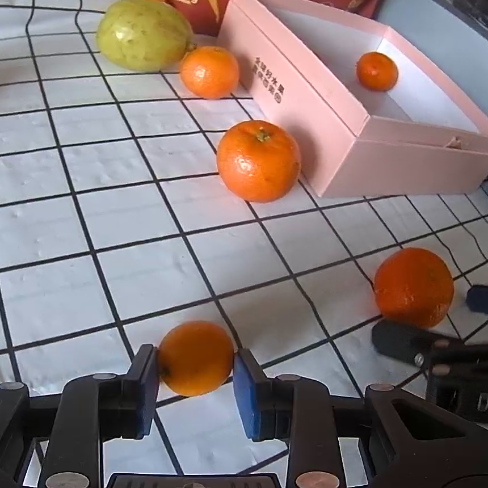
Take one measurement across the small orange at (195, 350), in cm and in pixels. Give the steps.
Actual size ≈ 2.6 cm
Edges: (195, 320), (195, 395)
Size in pixels = 395 - 320 = 75 px
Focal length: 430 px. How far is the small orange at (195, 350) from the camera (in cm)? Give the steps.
Distance = focal length × actual size / size in pixels = 430 × 2.6 / 75 = 14.9 cm
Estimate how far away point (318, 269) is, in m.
0.23
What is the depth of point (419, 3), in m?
0.36
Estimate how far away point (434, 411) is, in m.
0.08
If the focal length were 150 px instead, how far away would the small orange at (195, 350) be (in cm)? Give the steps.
Distance = focal length × actual size / size in pixels = 150 × 2.6 / 75 = 5.2 cm
